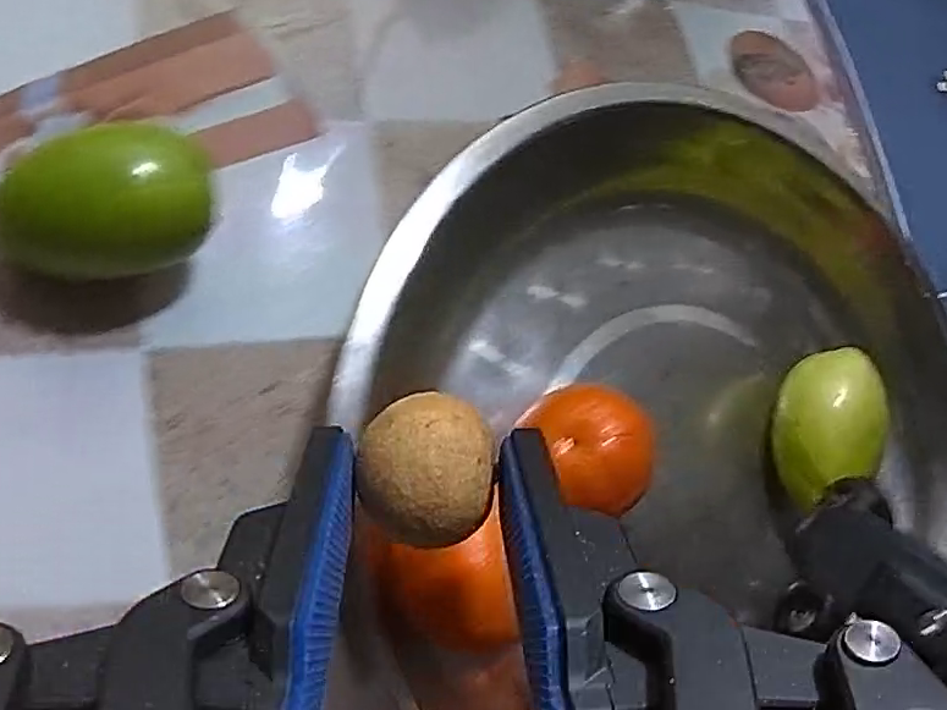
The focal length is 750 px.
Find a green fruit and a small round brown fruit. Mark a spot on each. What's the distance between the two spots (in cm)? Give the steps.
Green fruit: at (109, 198), depth ≈ 15.5 cm
Small round brown fruit: at (428, 446), depth ≈ 11.6 cm
Gap in the image plane ≈ 8.1 cm
Depth gap = 15.5 - 11.6 = 3.9 cm
Straight-line distance = √(gap in the image plane² + depth gap²) = √(8.1² + 3.9²) = 9.0 cm
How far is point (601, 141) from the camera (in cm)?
21.0
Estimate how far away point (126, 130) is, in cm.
16.2
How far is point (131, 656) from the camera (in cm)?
6.7
